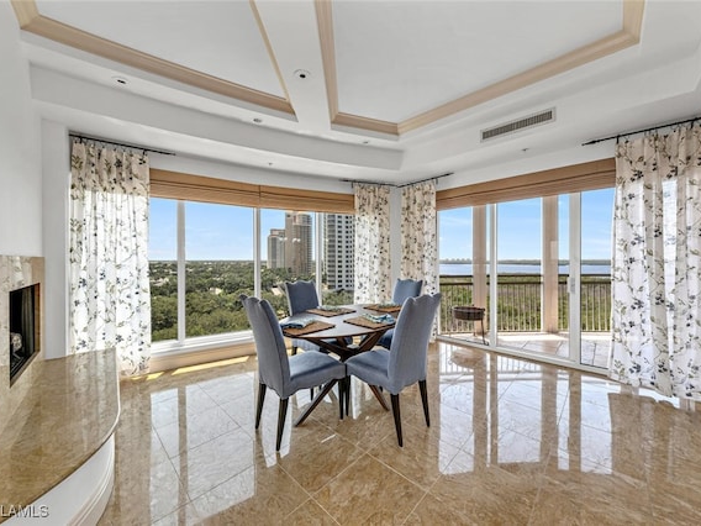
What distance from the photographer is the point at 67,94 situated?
2.46m

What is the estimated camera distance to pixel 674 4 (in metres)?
1.66

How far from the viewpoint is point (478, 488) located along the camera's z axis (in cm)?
172

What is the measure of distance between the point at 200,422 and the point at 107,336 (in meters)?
1.56

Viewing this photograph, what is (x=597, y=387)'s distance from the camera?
2.92 meters

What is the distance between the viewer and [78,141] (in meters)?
3.04

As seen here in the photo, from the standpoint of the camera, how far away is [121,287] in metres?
3.27

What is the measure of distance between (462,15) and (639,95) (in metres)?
1.71

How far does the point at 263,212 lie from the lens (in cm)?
435

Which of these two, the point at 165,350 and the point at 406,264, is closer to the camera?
the point at 165,350

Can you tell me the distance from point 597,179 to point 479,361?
243 centimetres

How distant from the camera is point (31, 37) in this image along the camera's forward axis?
6.78 ft

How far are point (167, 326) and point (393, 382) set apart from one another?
3030mm

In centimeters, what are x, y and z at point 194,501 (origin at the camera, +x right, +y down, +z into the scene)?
(-85, 131, 168)

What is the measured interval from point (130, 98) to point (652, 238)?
488 cm

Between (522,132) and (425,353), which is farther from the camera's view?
(522,132)

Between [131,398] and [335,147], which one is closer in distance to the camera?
[131,398]

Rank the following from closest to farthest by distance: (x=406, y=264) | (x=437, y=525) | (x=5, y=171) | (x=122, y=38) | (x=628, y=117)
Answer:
(x=437, y=525) < (x=5, y=171) < (x=122, y=38) < (x=628, y=117) < (x=406, y=264)

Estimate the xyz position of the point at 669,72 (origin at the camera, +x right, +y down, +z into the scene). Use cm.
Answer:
(243, -145, 222)

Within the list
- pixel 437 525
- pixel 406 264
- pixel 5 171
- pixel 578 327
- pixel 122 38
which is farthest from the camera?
pixel 406 264

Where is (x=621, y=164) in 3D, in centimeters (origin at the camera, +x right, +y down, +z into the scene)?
(266, -96, 288)

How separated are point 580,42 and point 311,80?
1974mm

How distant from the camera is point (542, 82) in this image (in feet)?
8.21
